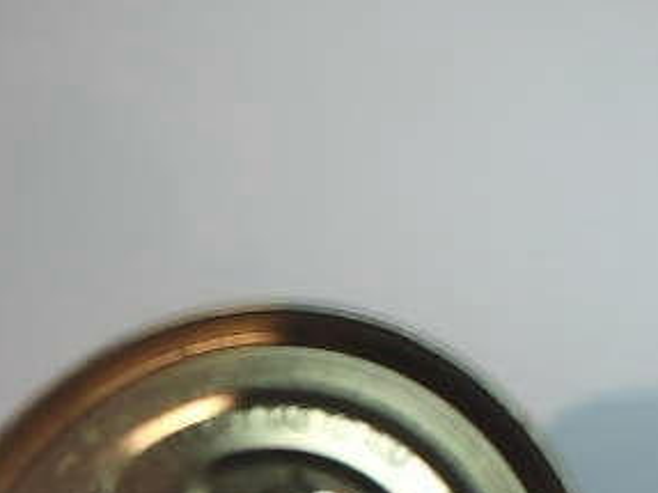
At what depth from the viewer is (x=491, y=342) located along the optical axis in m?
0.32

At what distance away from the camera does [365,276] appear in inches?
13.52

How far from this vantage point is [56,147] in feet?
1.35

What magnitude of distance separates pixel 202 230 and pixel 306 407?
0.29 meters

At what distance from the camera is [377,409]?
0.269ft

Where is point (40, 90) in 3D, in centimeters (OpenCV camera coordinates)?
(-11.7, -6.3, 42.8)

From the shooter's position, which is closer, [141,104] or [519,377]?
[519,377]

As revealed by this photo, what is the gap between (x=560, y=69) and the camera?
348 mm

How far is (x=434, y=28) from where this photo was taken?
37.3 centimetres

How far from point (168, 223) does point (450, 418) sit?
306 millimetres

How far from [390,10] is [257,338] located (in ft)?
1.03

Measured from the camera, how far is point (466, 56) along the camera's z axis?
36.4 cm

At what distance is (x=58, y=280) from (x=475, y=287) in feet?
0.51

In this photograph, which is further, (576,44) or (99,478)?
(576,44)

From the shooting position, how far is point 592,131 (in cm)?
33.5

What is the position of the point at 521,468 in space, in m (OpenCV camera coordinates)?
(0.015, 0.017, 0.081)

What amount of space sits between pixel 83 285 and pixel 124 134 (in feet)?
0.20

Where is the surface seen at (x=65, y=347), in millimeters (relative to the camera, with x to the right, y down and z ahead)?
(-92, 35, 373)

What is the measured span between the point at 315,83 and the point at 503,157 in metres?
0.08

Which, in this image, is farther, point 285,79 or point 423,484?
point 285,79

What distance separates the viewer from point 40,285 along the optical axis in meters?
0.39

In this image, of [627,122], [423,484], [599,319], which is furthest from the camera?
[627,122]

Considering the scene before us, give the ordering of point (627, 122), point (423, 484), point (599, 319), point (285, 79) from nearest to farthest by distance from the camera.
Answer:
point (423, 484)
point (599, 319)
point (627, 122)
point (285, 79)
